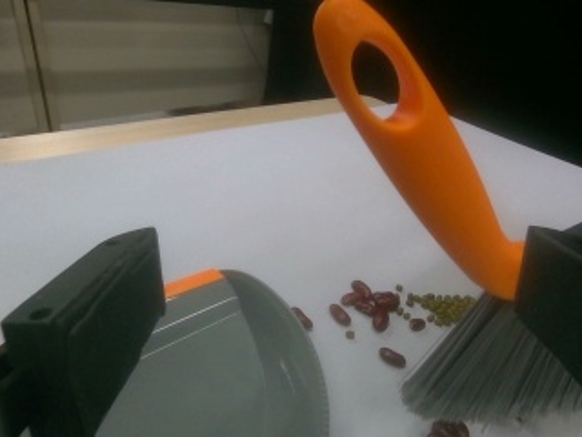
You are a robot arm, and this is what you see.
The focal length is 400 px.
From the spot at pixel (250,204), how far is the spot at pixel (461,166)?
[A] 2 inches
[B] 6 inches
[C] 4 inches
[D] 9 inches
[D] 9 inches
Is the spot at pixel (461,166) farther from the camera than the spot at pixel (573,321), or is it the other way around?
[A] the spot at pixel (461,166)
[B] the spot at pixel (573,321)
[A] the spot at pixel (461,166)
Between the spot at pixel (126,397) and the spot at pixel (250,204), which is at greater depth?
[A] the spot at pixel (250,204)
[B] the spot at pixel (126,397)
[A] the spot at pixel (250,204)
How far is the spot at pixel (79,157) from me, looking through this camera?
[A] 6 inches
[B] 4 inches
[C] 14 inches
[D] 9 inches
[C] 14 inches
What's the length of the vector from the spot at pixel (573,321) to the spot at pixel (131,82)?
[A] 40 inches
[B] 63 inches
[B] 63 inches
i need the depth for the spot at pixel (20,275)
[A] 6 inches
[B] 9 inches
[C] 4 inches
[B] 9 inches
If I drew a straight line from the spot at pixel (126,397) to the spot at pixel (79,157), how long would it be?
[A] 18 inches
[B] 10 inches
[B] 10 inches
